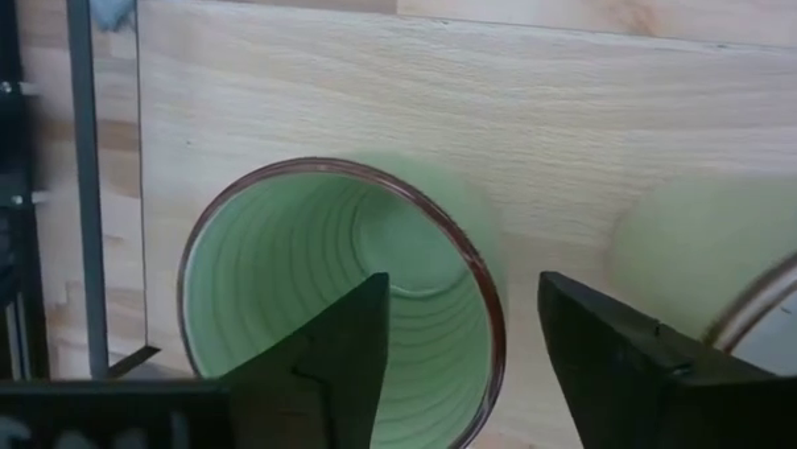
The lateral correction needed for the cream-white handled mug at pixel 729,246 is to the right.
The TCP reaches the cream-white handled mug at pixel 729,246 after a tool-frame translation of 118 mm right, 20 mm down and 68 mm forward.
